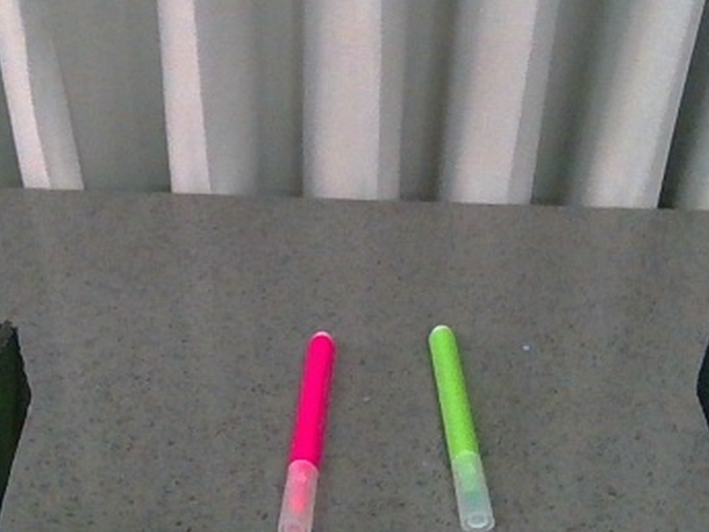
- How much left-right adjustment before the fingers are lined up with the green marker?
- Right: 8.2 centimeters.
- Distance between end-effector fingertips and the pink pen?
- Around 35.5 centimeters.
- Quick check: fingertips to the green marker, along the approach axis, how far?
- Around 21.4 centimeters.
